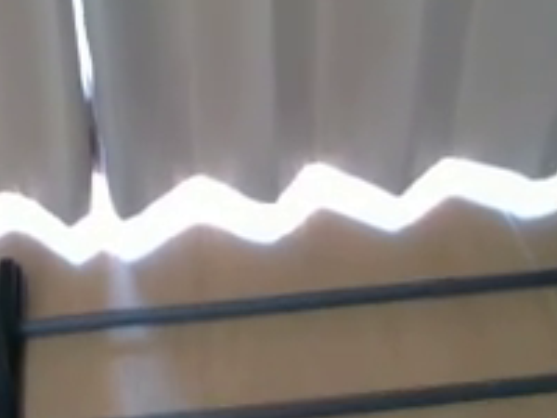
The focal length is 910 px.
Question: Could you estimate how far the spot at column 193, row 221 is from the camera, in centimetres? Answer in JSON.
Answer: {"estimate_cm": 118.9}

Question: Would the spot at column 352, row 9 be more than 83 centimetres from the camera in this shot? Answer in JSON.
Answer: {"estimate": true}

Question: i need the depth for the spot at column 380, row 285
(in centimetres) Answer in JSON.
Answer: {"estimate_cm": 112.0}

Question: What is the distance between the camera and the spot at column 399, row 82, in centimetres? Answer in JSON.
Answer: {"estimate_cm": 109.9}

Question: How far from the camera would you say the spot at column 369, row 243 is, in centimetres? Answer in JSON.
Answer: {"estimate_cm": 117.5}

